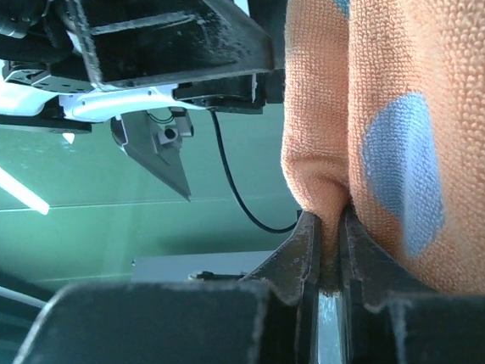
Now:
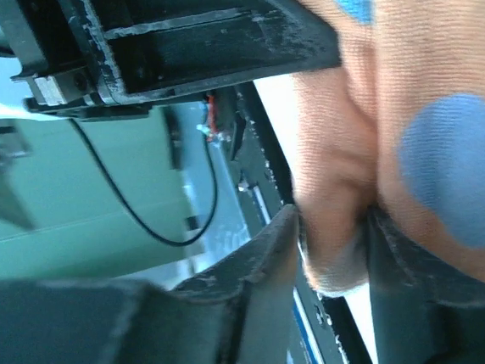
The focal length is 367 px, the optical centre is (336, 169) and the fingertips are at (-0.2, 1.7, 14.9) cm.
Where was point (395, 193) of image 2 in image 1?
[361, 193]
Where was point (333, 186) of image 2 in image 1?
[315, 183]
